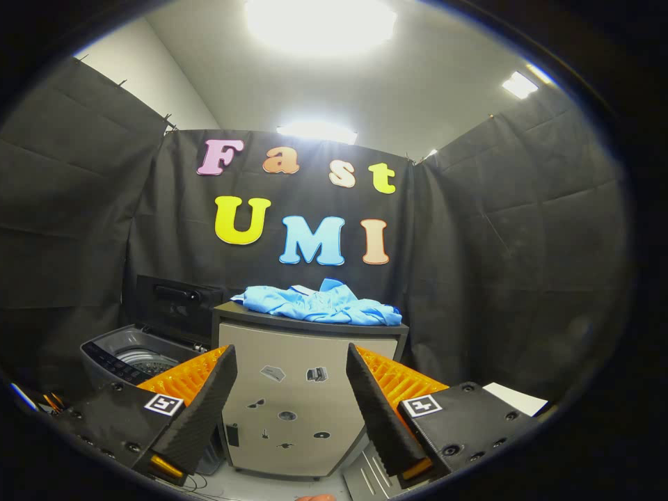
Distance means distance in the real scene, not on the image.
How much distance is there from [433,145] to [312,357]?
3394 millimetres

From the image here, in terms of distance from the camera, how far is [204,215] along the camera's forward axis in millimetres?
1108

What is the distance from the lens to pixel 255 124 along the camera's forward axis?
2546mm

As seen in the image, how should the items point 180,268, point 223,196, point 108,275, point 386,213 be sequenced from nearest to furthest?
1. point 108,275
2. point 180,268
3. point 223,196
4. point 386,213

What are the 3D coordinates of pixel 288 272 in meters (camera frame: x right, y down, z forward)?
(-0.243, 0.135, 1.201)

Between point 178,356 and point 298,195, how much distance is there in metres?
1.127

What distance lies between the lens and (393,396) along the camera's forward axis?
0.082m

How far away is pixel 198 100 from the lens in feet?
5.789

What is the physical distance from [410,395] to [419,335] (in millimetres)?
1214

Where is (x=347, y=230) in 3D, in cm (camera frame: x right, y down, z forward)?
(8.1, -13.2, 131.6)

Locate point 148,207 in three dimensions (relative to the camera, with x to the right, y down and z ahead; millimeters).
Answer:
(-984, -287, 913)

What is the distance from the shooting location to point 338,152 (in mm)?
1438

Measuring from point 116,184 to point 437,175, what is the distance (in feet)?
6.177

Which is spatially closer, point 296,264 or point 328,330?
point 328,330

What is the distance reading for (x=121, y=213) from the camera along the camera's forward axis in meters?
0.768

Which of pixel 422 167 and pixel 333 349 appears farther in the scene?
pixel 422 167

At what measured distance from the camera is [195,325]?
0.557 m

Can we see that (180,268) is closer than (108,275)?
No

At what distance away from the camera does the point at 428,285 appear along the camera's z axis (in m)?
1.199

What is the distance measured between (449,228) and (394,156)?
2.637ft

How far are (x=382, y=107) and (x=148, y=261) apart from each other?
9.304 feet

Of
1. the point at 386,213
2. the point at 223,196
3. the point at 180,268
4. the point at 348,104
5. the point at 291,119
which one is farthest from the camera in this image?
the point at 291,119

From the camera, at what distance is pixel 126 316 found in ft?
2.465
